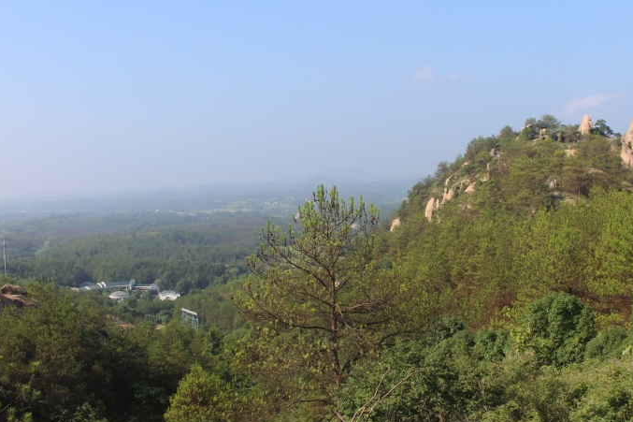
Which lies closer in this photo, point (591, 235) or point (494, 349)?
point (494, 349)

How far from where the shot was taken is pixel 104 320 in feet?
129

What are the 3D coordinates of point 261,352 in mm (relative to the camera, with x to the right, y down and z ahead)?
(-1099, 2874, 11542)

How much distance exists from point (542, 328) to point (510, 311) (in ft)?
12.6

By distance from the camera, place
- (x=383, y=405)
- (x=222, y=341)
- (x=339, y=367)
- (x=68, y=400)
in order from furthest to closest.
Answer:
(x=222, y=341) → (x=68, y=400) → (x=339, y=367) → (x=383, y=405)

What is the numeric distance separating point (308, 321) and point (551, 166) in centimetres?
2926

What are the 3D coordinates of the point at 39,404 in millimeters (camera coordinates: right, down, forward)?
(-10996, 7748, 23329)

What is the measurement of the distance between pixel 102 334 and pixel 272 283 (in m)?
26.3

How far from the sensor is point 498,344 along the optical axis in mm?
13518

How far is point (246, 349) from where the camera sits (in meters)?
11.8

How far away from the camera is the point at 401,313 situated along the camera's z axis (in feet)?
40.9

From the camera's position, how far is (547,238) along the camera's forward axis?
19.8 m

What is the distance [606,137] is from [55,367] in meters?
41.7

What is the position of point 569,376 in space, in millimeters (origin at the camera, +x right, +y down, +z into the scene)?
(3926, 2565, 8448)

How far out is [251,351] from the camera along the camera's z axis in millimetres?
11865

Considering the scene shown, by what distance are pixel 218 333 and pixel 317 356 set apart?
35.9 metres

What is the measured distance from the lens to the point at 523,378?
26.0 ft

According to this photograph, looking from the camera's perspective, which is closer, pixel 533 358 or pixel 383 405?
pixel 383 405

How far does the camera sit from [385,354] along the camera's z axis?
8911 mm

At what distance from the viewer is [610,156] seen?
36092 mm

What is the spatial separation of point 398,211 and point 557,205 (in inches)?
1298

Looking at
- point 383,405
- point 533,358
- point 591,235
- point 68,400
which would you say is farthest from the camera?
point 68,400

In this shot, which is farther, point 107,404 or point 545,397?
point 107,404
